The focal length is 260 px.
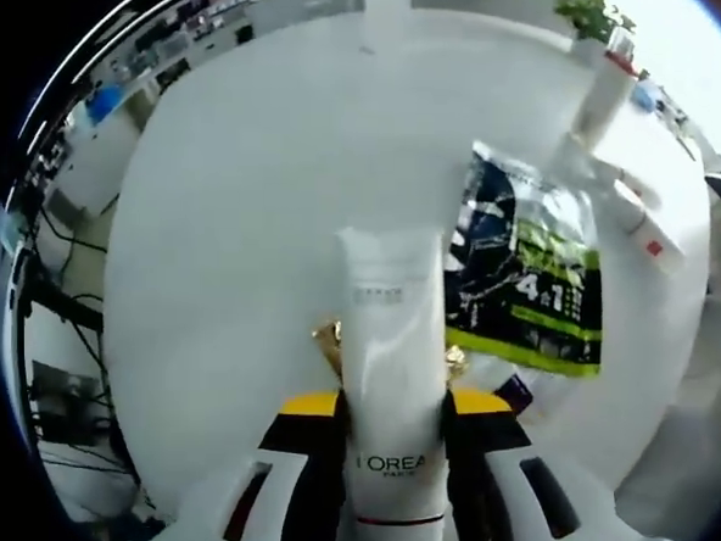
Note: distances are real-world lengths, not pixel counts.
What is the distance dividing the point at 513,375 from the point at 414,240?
9.1 cm

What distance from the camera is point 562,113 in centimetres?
21.6

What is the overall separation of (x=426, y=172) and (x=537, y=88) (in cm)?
30.3

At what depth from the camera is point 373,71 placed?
26.6cm

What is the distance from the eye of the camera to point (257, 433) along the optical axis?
0.384 ft

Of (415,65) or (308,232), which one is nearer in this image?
(308,232)

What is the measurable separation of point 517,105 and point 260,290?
329 mm

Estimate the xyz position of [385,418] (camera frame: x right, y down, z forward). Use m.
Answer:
(0.009, 0.060, 0.093)

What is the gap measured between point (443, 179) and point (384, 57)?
0.282m

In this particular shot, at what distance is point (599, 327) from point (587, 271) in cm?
4.1

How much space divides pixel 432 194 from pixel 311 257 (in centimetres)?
9.2

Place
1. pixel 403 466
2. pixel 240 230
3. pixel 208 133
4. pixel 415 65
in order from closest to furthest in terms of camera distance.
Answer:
1. pixel 403 466
2. pixel 240 230
3. pixel 208 133
4. pixel 415 65

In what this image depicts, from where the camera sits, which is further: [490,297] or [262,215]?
[262,215]

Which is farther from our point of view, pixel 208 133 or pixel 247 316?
pixel 208 133

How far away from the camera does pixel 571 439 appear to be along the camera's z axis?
90mm

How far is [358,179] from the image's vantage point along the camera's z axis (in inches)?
7.07

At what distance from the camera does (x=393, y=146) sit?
0.630 ft

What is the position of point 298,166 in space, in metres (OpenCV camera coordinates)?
(-0.051, -0.084, 0.194)

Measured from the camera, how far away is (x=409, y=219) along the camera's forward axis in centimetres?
16.1

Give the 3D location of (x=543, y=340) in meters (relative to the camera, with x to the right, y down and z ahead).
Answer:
(0.104, 0.040, 0.117)

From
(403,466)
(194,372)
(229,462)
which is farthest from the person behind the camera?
(194,372)

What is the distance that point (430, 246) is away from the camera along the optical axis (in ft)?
0.415

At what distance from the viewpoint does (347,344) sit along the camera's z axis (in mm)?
114
